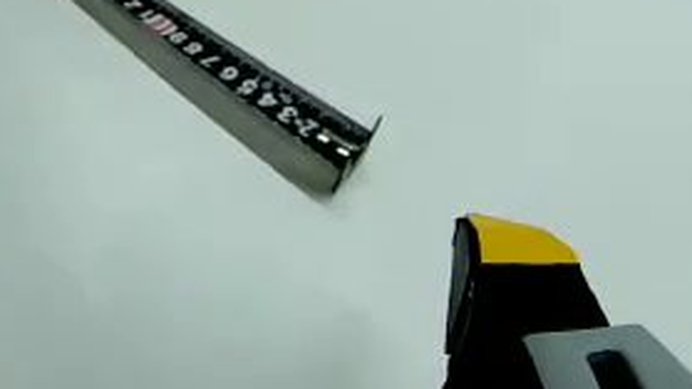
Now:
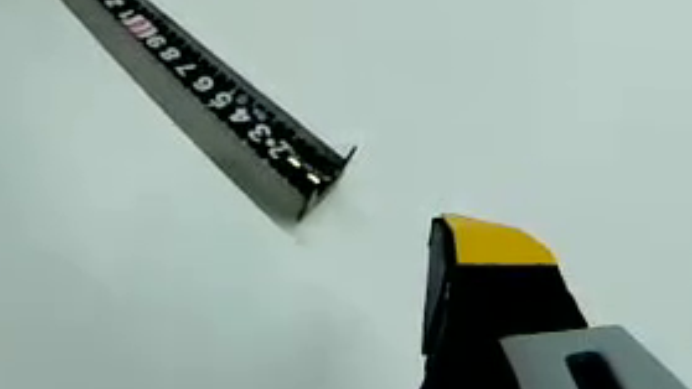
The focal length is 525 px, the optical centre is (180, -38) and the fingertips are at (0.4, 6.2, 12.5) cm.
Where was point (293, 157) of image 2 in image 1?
[322, 134]
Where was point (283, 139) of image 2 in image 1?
[310, 119]
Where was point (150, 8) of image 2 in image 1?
[168, 7]
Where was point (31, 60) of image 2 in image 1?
[42, 62]
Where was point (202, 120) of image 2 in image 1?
[230, 107]
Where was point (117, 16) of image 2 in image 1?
[137, 16]
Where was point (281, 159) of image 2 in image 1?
[311, 137]
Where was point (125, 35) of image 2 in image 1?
[146, 34]
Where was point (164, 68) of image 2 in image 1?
[190, 61]
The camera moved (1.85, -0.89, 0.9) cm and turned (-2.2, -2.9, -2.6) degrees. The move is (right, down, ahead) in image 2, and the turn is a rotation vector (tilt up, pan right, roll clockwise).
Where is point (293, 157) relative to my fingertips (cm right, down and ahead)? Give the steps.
Match in image 1: (322, 134)
Lens distortion: noticeable, but triangulation still works here
Corrected for the turn = (322, 134) rotated by (2.2, 2.9, 2.6) degrees = (341, 121)
Parallax in x = 341 − 293 = 48 px
Pixels from centre = 341 − 180 = 161 px
Depth = (focal length × move right − pixels from centre × move ahead) / parallax = (525 × 1.85 − 161 × 0.9) / 48 = (971.25 − 144.9) / 48 = 826.35 / 48 = 17.2 cm
Right of the camera ≈ 3.9 cm
Down from the camera ≈ 6.9 cm
Offset = (right, down, depth) − fingertips = (3.9, 6.9, 17.2) − (0.4, 6.2, 12.5) = (3.5, 0.7, 4.7) cm
Would the fingertips close on that exact spot? no
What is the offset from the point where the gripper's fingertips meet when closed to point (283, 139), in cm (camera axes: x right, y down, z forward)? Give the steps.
Match in image 1: (310, 119)
Lens distortion: small
Corrected for the turn = (310, 119) rotated by (2.2, 2.9, 2.6) degrees = (330, 106)
Parallax in x = 330 − 283 = 47 px
Pixels from centre = 330 − 180 = 150 px
Depth = (focal length × move right − pixels from centre × move ahead) / parallax = (525 × 1.85 − 150 × 0.9) / 47 = (971.25 − 135) / 47 = 836.25 / 47 = 17.8 cm
Right of the camera ≈ 3.7 cm
Down from the camera ≈ 6.4 cm
Offset = (right, down, depth) − fingertips = (3.7, 6.4, 17.8) − (0.4, 6.2, 12.5) = (3.3, 0.2, 5.3) cm
Would the fingertips close on that exact spot? no
